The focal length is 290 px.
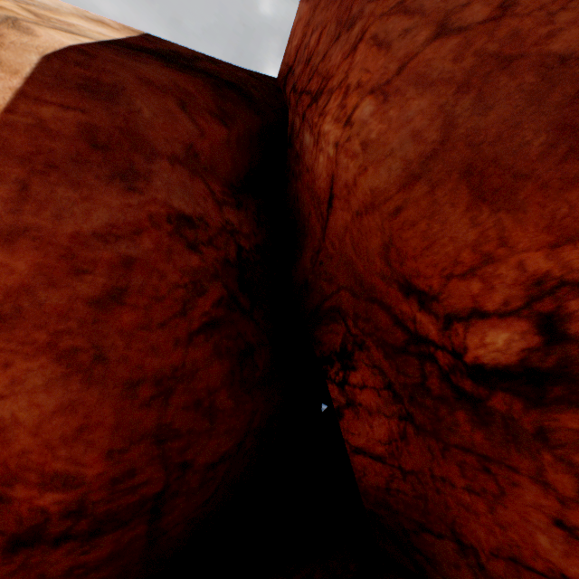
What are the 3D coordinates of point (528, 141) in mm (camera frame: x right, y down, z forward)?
(2113, -1306, 2557)

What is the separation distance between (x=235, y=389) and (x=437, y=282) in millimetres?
3023

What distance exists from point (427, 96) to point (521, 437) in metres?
3.54

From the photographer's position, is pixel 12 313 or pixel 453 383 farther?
pixel 453 383

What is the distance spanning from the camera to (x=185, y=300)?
11.7ft

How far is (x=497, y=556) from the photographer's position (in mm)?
3320

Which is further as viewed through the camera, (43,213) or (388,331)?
(388,331)

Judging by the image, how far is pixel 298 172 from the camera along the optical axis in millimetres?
5469

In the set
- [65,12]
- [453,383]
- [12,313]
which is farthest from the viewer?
[65,12]

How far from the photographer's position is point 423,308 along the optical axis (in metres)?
3.29

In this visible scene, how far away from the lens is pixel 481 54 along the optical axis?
2.95 meters

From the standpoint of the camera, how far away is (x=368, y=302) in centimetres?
426

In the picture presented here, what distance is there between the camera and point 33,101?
10.1 ft

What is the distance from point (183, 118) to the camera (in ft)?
12.1

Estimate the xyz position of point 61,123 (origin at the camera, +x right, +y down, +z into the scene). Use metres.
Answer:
(-2.46, -1.79, 3.12)

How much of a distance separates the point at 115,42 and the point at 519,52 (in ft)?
15.9

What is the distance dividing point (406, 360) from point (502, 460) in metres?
1.36

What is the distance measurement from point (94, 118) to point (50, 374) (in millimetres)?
2752

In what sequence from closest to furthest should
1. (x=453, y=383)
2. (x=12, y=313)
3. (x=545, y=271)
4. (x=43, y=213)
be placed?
(x=545, y=271), (x=12, y=313), (x=43, y=213), (x=453, y=383)

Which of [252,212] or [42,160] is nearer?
[42,160]

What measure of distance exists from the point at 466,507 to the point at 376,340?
87.0 inches

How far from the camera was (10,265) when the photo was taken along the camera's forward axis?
9.15 ft

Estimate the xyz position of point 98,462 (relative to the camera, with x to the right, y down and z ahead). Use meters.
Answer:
(-1.90, 1.72, 2.88)
